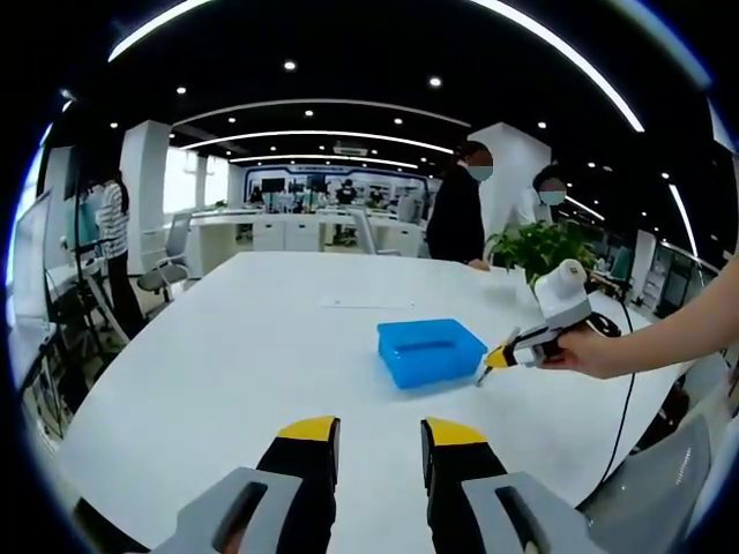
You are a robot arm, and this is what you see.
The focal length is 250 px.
Which of the container seen at (x=430, y=350) and the point at (x=283, y=411) is the camera farther from? Tell me briefly.

The container seen at (x=430, y=350), by depth.

What's the z-distance of the point at (x=502, y=202) from the camera, in centimetres? Tell me briefly.

272.8 cm or so.

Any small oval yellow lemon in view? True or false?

false

